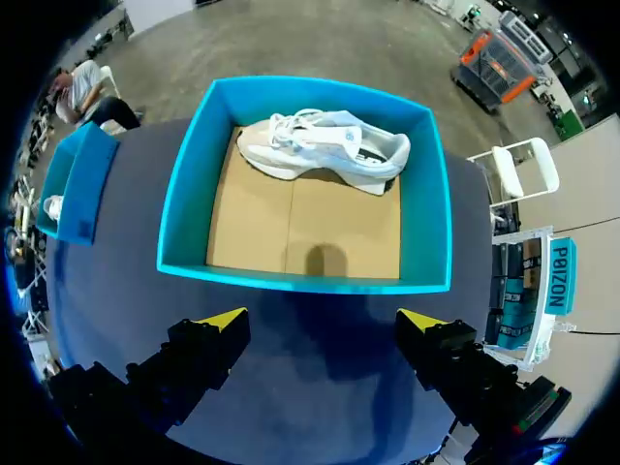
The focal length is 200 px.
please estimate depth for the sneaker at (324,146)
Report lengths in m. I'd estimate 0.258m.
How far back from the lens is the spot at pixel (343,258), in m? Approximately 0.350m.
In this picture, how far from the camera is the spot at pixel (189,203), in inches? Roughly 9.6in from the viewpoint.
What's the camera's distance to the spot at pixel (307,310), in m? Its depth is about 0.336m.
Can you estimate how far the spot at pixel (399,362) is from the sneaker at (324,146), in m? roughly 0.424m
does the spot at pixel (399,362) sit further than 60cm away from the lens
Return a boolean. false
